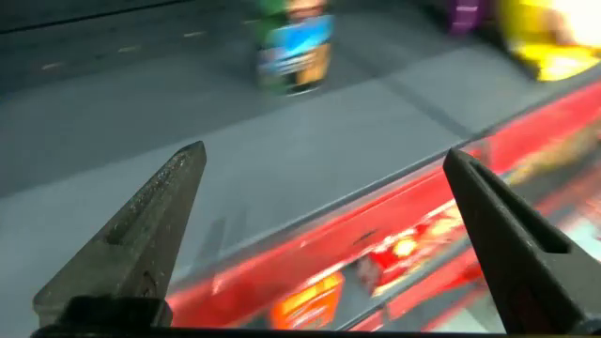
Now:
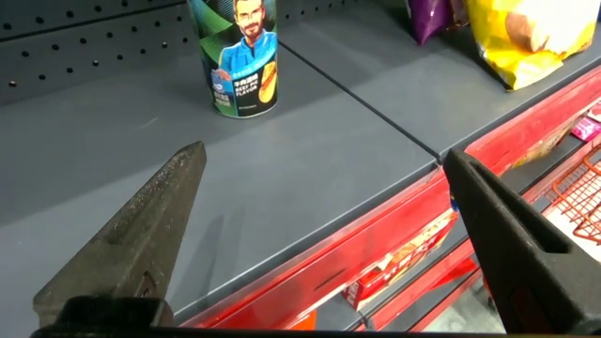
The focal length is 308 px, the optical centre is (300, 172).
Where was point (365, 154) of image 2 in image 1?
[399, 132]
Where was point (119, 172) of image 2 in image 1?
[176, 137]
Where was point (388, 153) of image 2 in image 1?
[420, 133]
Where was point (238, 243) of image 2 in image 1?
[284, 201]
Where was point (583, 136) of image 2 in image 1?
out of view
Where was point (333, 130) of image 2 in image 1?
[369, 110]
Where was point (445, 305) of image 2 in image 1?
[461, 305]
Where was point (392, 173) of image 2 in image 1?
[424, 150]
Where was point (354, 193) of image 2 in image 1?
[389, 165]
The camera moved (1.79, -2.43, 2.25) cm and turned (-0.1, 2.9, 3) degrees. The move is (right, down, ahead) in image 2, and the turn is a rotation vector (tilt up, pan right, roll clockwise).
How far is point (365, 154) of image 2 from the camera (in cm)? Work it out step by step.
In image 1: (399, 132)
Lens distortion: small
With the camera's turn undone = (399, 132) rotated by (0.1, -2.9, -3) degrees = (380, 127)
Parallax in y = 127 - 154 = -27 px
Pixels from centre = 127 - 172 = -45 px
Depth = (focal length * move down - pixels from centre * move ahead) / parallax = (308 * (-2.43) - (-45) * 2.25) / (-27) = (-748.44 - (-101.25)) / (-27) = -647.19 / (-27) = 24.0 cm
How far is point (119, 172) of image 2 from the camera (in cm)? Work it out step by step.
In image 1: (176, 137)
Lens distortion: small
With the camera's turn undone = (176, 137) rotated by (0.1, -2.9, -3) degrees = (156, 143)
Parallax in x = 156 - 119 = 37 px
Pixels from centre = 156 - 300 = -144 px
Depth = (focal length * move right - pixels from centre * move ahead) / parallax = (308 * 1.79 - (-144) * 2.25) / 37 = (551.32 - (-324)) / 37 = 875.32 / 37 = 23.7 cm
